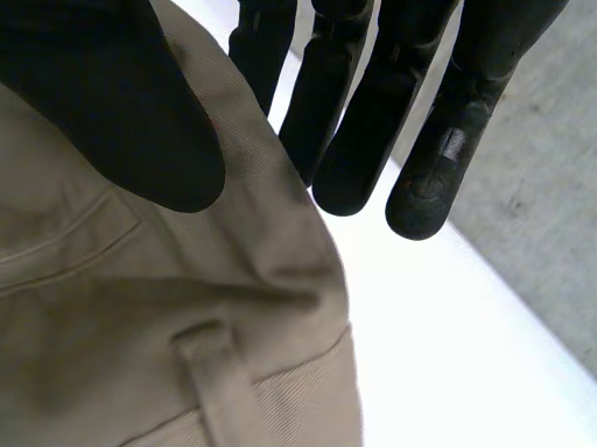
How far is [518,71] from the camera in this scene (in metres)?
0.564

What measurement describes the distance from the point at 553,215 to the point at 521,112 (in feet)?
0.431

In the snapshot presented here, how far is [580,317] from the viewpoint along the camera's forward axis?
57.2 cm

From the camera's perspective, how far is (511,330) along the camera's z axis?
1.724ft

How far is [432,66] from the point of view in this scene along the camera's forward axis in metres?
0.610

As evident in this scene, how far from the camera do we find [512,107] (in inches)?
22.52

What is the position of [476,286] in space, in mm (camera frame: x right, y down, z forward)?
(205, 74, 541)

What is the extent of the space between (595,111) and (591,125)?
0.051ft

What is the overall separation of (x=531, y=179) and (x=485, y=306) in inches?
6.83

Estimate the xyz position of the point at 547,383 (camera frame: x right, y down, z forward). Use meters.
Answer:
(0.262, 0.169, 0.494)

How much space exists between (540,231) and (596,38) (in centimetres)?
22.4

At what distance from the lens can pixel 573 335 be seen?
22.77 inches

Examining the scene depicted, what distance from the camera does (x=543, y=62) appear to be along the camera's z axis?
549 millimetres

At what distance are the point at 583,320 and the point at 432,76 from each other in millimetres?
358

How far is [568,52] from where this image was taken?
21.12 inches

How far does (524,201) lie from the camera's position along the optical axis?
0.582m

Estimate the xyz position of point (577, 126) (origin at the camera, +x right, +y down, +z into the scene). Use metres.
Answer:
(0.321, -0.112, 0.543)

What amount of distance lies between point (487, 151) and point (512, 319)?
0.209 metres
